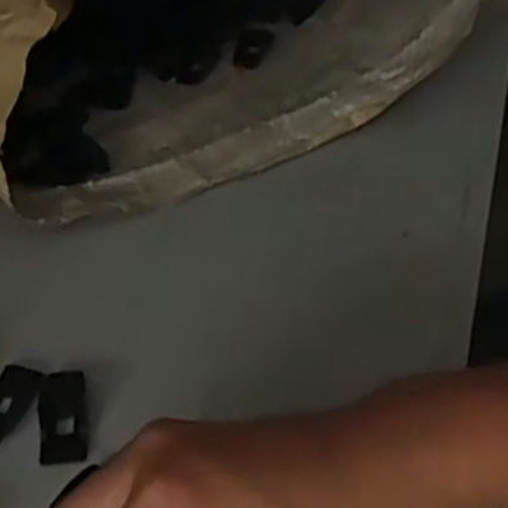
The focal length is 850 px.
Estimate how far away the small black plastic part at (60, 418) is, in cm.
34.3
